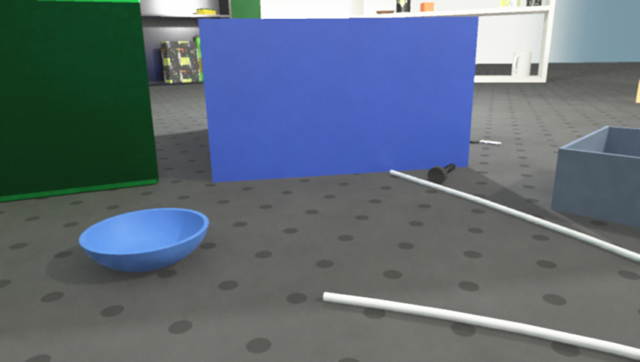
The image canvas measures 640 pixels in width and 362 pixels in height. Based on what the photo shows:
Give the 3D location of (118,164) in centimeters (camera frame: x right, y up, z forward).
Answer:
(-20.6, 1.7, 45.7)

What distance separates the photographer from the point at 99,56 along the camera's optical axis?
1.257 ft

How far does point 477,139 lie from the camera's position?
676 millimetres

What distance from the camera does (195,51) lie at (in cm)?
225.1

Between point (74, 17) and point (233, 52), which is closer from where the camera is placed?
point (74, 17)

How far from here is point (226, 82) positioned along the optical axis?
0.47 metres

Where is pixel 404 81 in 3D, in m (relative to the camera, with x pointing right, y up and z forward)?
(0.094, 0.111, 0.497)

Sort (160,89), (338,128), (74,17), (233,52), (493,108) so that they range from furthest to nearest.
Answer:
(160,89)
(493,108)
(338,128)
(233,52)
(74,17)

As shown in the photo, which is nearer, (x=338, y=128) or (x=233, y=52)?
(x=233, y=52)

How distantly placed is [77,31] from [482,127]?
65.7 centimetres

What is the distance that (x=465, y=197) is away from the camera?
0.42m

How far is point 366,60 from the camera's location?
48.4 cm

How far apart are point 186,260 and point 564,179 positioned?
0.31 metres

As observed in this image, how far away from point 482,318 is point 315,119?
1.025ft

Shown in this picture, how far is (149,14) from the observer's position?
80.55 inches

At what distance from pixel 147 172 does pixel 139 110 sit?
0.250 feet

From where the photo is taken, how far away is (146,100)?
0.42 meters

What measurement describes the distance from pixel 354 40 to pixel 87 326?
1.204 feet

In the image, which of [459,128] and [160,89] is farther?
[160,89]

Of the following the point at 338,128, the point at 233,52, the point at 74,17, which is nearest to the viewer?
the point at 74,17

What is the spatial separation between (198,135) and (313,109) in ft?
1.18

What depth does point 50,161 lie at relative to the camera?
0.43m

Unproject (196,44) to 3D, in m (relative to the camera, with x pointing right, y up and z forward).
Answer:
(-0.620, 0.689, 2.247)
